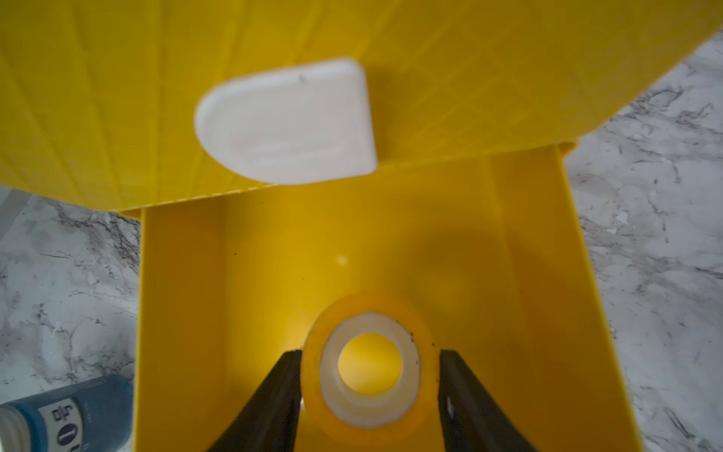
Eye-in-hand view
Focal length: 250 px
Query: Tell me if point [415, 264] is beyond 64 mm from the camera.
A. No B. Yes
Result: B
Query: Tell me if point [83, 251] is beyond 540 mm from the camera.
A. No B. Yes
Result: A
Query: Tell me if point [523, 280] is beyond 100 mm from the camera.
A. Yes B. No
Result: A
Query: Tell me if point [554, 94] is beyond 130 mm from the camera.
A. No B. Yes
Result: A
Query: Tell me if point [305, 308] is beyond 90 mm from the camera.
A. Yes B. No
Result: A
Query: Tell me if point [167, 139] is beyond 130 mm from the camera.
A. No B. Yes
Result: A
